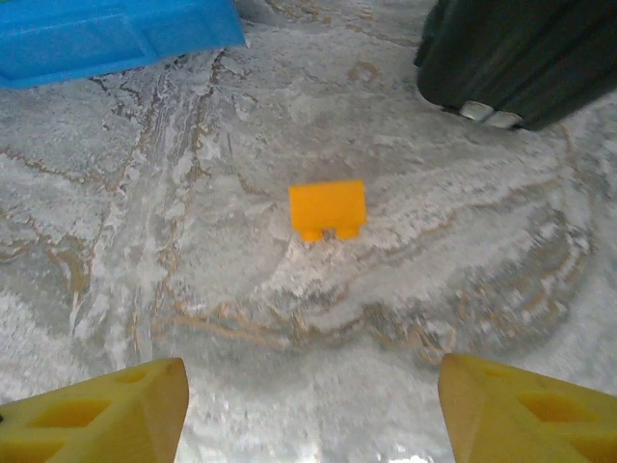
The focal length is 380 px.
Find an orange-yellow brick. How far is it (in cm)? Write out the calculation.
Pixel: (329, 204)
Edges: (290, 214), (364, 208)
Apparent size = sqrt((364 - 290)^2 + (214 - 208)^2) = 74 px
Real size ≈ 3.1 cm
Distance = focal length * real size / apparent size = 380 * 3.1 / 74 = 15.9 cm
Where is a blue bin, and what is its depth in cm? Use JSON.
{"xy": [54, 40], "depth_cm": 14.8}
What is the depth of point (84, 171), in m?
0.19
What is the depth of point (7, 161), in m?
0.20
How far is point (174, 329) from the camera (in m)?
0.19
